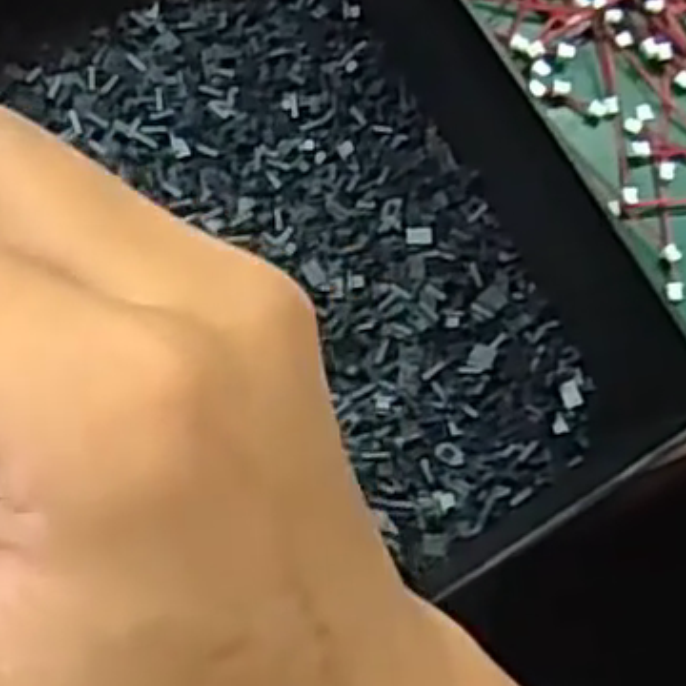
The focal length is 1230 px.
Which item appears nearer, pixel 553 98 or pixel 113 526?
pixel 113 526

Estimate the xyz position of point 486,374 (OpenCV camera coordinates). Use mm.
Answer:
(34, 7, 297)

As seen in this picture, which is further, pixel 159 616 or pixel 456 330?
pixel 456 330

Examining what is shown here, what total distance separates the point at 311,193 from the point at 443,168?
0.110 feet

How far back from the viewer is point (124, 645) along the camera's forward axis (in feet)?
0.477

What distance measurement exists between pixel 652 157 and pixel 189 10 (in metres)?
0.137

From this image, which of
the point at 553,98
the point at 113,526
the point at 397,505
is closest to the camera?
the point at 113,526

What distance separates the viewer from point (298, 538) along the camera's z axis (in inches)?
6.15

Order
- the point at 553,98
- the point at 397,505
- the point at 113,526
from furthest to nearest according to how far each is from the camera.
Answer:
the point at 553,98, the point at 397,505, the point at 113,526

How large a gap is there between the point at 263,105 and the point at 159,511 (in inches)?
7.00

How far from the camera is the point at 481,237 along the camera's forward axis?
30.1 centimetres

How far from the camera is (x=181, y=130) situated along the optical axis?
297 mm

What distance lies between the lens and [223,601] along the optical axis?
0.147 meters

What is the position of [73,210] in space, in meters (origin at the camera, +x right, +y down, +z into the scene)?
(-0.035, -0.017, 0.160)

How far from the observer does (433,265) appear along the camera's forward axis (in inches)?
11.75

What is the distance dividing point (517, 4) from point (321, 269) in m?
0.117

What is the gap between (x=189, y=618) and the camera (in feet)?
0.478

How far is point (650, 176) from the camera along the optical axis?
34.6 cm

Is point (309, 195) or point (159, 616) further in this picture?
point (309, 195)

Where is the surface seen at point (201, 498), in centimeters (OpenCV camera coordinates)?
(-1.6, 1.7, 14.2)

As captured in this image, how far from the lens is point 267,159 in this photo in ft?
0.972

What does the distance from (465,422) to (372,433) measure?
0.077 feet
